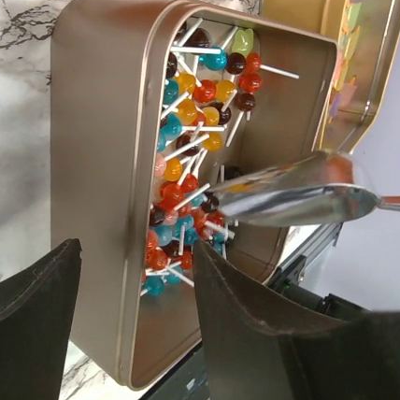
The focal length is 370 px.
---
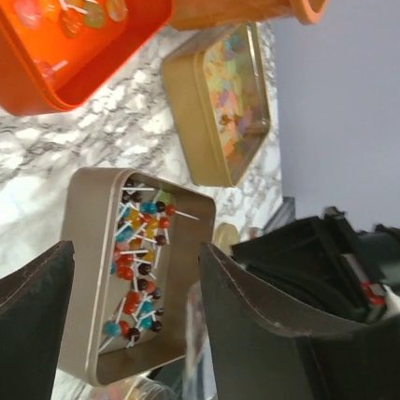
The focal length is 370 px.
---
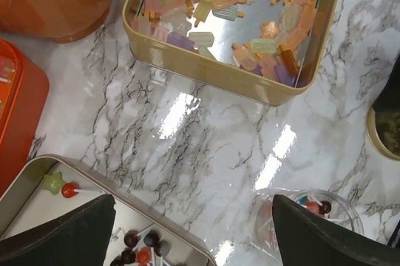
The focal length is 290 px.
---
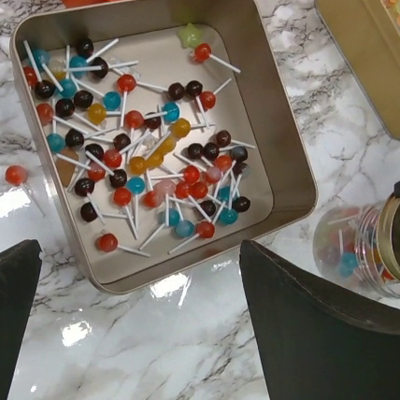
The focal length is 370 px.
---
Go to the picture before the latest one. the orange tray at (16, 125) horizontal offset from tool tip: 15.4 centimetres to the left
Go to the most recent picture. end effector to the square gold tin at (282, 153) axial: 14.3 centimetres
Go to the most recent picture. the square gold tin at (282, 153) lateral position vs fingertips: 11.4 centimetres to the right
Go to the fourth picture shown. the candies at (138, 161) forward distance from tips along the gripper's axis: 12.7 centimetres
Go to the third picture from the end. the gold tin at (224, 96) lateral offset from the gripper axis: 11.4 centimetres to the right
